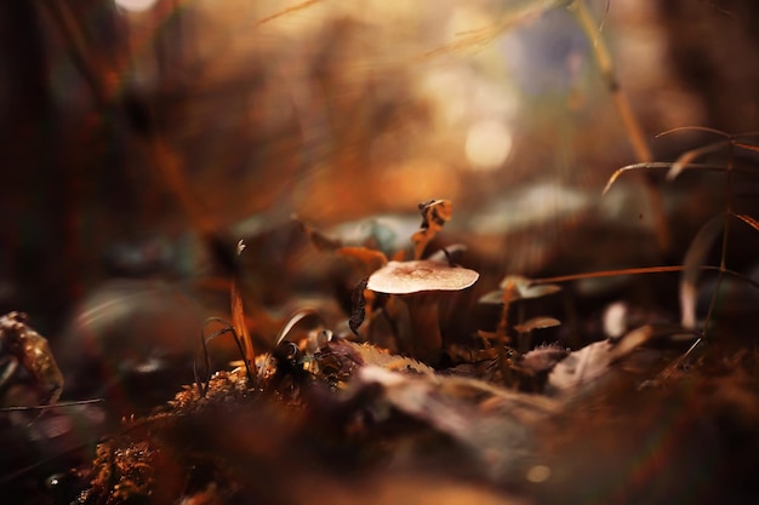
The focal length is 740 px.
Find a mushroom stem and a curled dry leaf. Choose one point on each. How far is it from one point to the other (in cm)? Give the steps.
Mushroom stem: at (424, 327), depth: about 29.8 cm
Curled dry leaf: at (594, 361), depth: about 22.7 cm
Gap in the image plane: about 4.8 cm
Depth gap = 29.8 - 22.7 = 7.1 cm
Total distance = sqrt(gap in the image plane^2 + depth gap^2) = sqrt(4.8^2 + 7.1^2) = 8.6 cm
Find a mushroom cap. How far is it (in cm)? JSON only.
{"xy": [420, 277], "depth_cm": 26.4}
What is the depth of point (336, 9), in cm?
38.1
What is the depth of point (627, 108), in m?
0.359
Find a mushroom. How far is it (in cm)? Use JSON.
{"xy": [422, 297], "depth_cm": 29.0}
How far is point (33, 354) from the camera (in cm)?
30.9
